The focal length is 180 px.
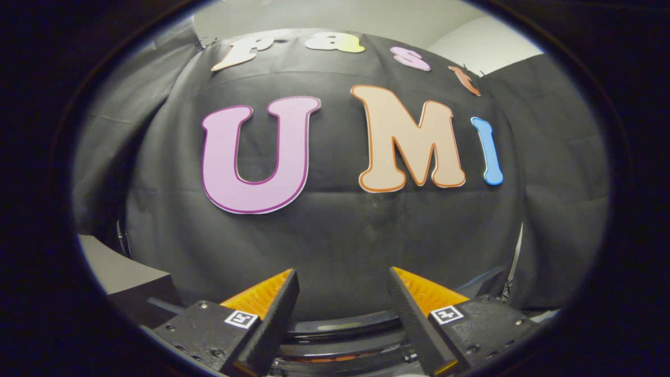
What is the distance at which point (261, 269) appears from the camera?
292 millimetres

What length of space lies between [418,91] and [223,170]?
0.52 metres

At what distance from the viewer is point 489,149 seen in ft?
1.37

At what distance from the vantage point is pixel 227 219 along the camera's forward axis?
0.30m

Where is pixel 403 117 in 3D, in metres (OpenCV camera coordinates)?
(0.149, -0.183, 0.361)

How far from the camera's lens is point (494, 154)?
0.42m

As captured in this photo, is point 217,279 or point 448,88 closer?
point 217,279

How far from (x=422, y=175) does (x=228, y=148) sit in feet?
1.32

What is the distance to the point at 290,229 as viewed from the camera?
307mm

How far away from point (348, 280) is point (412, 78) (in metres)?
0.60

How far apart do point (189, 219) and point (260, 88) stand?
36.1cm

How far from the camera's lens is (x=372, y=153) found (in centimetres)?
33.9

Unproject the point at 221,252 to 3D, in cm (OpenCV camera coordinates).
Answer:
(-22.2, 13.8, 28.7)

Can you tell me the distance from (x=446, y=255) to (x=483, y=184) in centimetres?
25.5

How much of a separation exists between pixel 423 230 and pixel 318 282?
247mm

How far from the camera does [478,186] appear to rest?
388 mm

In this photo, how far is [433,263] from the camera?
1.118 ft

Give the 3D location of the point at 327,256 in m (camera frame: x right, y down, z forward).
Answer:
(-0.015, 0.138, 0.308)

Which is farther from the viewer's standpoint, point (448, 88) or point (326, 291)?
point (448, 88)

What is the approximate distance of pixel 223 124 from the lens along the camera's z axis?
0.32 m
